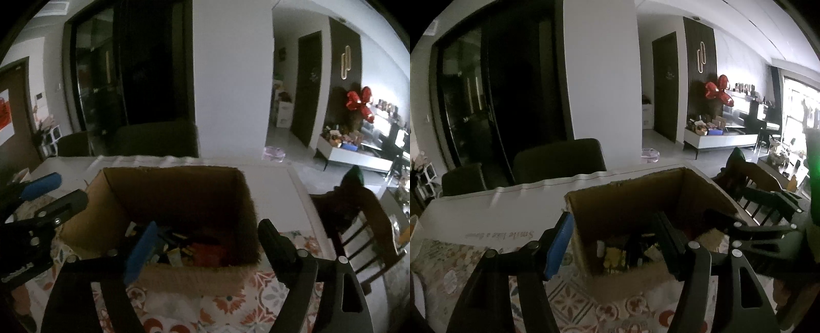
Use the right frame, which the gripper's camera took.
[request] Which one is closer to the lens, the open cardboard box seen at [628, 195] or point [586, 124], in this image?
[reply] Closer: the open cardboard box seen at [628, 195]
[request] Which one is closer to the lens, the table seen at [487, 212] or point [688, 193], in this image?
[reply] Closer: point [688, 193]
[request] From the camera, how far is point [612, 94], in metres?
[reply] About 1.129 m.
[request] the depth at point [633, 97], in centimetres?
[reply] Approximately 117.8 cm.
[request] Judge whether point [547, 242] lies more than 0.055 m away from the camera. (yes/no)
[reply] Yes.
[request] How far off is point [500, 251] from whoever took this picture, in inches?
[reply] I'd say 11.1 in.
